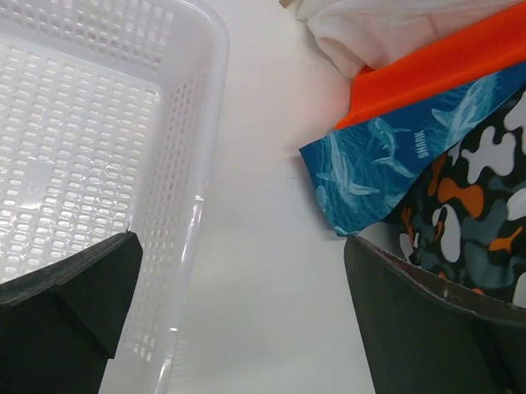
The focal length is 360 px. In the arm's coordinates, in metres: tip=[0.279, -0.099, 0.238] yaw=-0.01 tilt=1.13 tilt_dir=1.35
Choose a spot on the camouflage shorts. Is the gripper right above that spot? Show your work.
Camouflage shorts: at (507, 188)
Going straight down, the gripper lands at: (180, 253)
Gap right in the picture ≈ 0.252 m
Gap up in the picture ≈ 0.057 m
Picture right, in the arm's axes = (cos(yaw), sin(yaw)) = (cos(-0.01), sin(-0.01)) = (1.000, -0.010)
Picture up, in the arm's axes = (-sin(yaw), cos(yaw)) = (0.010, 1.000)
Move = gap right * picture right + gap up * picture up = 0.252 * (1.000, -0.010) + 0.057 * (0.010, 1.000) = (0.253, 0.054) m
Target = tip + move = (0.279, -0.099) + (0.253, 0.054) = (0.532, -0.045) m
Length of the move = sqrt(0.253^2 + 0.054^2) = 0.259 m
Lined up (within 0.02 m)? 0.259 >= 0.02, so no
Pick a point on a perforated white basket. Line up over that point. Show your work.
Perforated white basket: at (46, 148)
Going straight down, the gripper lands at: (180, 253)
Gap right in the picture ≈ -0.110 m
Gap up in the picture ≈ 0.100 m
Picture right, in the arm's axes = (cos(yaw), sin(yaw)) = (cos(-0.01), sin(-0.01)) = (1.000, -0.010)
Picture up, in the arm's axes = (-sin(yaw), cos(yaw)) = (0.010, 1.000)
Move = gap right * picture right + gap up * picture up = -0.110 * (1.000, -0.010) + 0.100 * (0.010, 1.000) = (-0.109, 0.101) m
Target = tip + move = (0.279, -0.099) + (-0.109, 0.101) = (0.170, 0.002) m
Length of the move = sqrt((-0.109)^2 + 0.101^2) = 0.149 m
Lined up before moving (within 0.02 m)? 0.149 >= 0.02, so no
